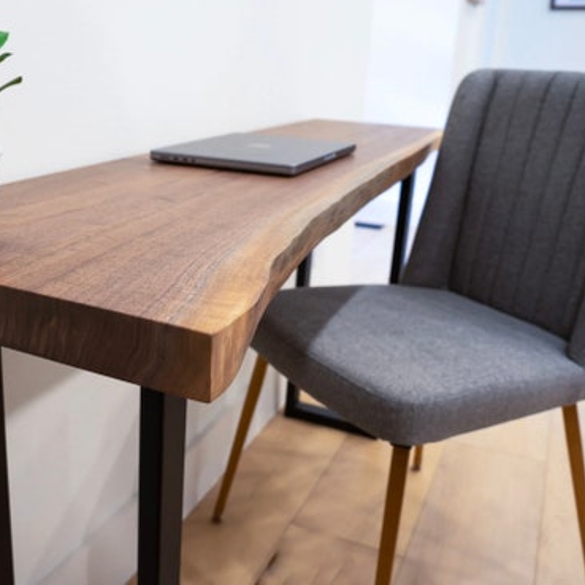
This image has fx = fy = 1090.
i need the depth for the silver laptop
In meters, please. 1.78
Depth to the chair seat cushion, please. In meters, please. 1.70
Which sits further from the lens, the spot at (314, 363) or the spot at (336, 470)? spot at (336, 470)
